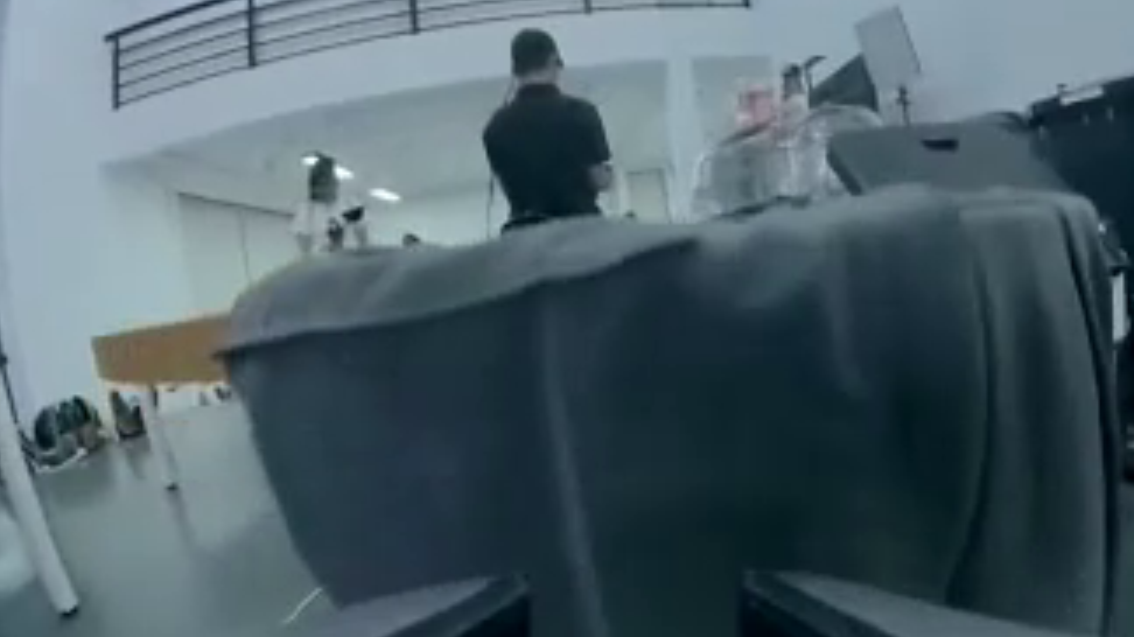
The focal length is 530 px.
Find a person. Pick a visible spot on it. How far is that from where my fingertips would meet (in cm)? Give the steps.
Where the fingertips would meet: at (669, 558), depth: about 11.0 cm
Person: at (540, 148), depth: about 178.3 cm
Ahead = object depth - fingertip depth = 178.3 - 11.0 = 167.3 cm
Right of the fingertips: about -33.0 cm
Down from the fingertips: about -63.2 cm
Straight-line distance = sqrt(ahead^2 + right^2 + down^2) = sqrt(167.3^2 + (-33.0)^2 + (-63.2)^2) = 181.9 cm
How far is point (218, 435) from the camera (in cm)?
297.8
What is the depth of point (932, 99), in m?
2.580
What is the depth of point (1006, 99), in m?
2.118
